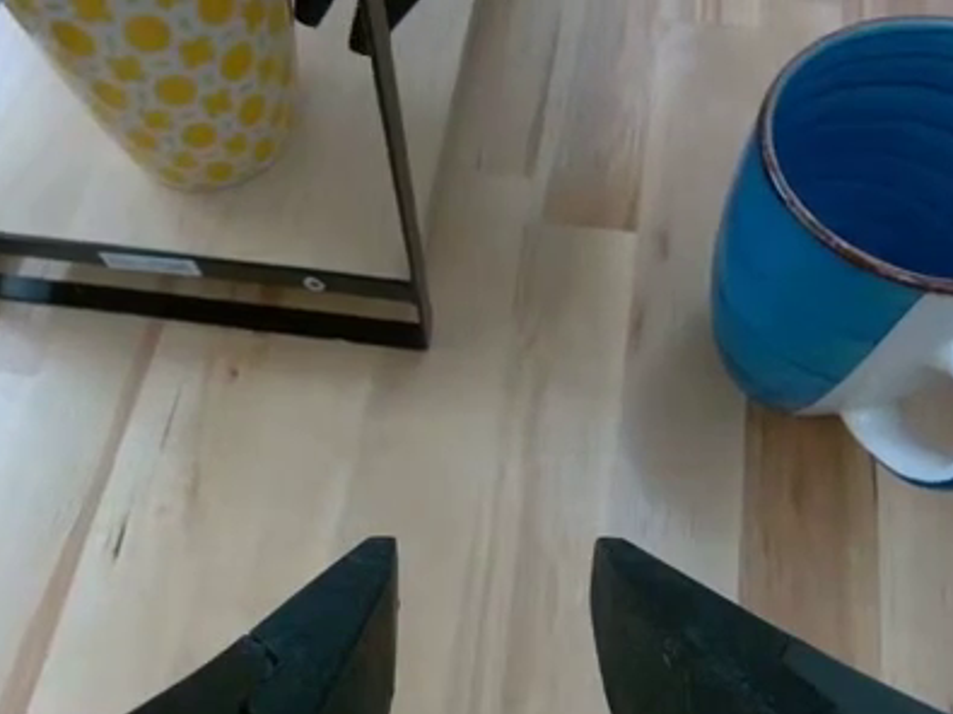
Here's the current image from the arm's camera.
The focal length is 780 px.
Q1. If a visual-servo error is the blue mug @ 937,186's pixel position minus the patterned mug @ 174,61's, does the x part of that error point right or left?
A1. right

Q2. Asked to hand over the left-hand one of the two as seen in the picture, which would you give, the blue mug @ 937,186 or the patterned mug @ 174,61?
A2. the patterned mug

